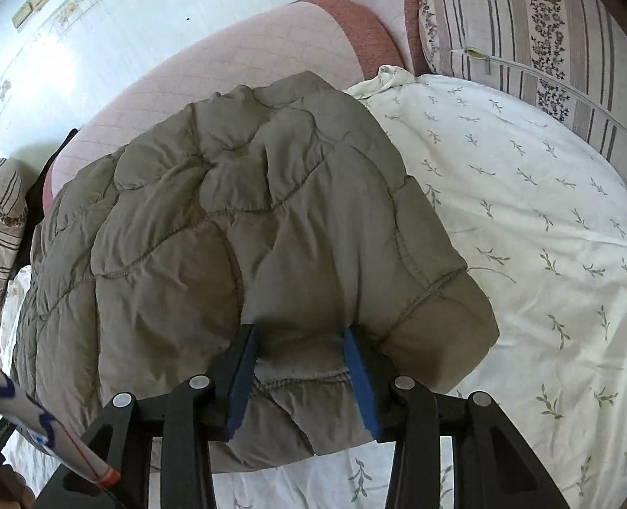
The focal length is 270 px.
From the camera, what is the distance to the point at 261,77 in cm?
34.1

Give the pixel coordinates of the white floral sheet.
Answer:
[543, 224]

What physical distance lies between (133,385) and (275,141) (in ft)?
0.531

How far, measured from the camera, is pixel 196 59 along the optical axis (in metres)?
0.319

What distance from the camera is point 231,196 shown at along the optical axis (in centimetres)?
13.6

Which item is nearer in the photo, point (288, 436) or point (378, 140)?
point (288, 436)

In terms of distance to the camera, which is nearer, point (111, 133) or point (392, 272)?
point (392, 272)

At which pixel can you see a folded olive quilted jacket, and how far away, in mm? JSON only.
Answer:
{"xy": [235, 233], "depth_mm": 130}

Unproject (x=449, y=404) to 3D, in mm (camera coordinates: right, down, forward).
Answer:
(42, 45, 64)

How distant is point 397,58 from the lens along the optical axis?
37.3 centimetres

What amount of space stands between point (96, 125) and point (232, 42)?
0.943 feet

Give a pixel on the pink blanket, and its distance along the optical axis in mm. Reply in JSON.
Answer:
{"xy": [235, 59], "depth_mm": 324}

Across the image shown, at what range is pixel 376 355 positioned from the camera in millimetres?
86

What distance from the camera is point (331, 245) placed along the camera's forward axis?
0.122m

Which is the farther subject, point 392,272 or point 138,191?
point 138,191

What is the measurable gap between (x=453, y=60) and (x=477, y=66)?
0.163 ft

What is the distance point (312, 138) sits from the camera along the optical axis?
15.3cm

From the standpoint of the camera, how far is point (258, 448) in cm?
9.2

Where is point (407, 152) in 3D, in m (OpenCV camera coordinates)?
(0.097, -0.104, 0.247)

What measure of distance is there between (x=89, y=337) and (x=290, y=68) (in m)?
0.425
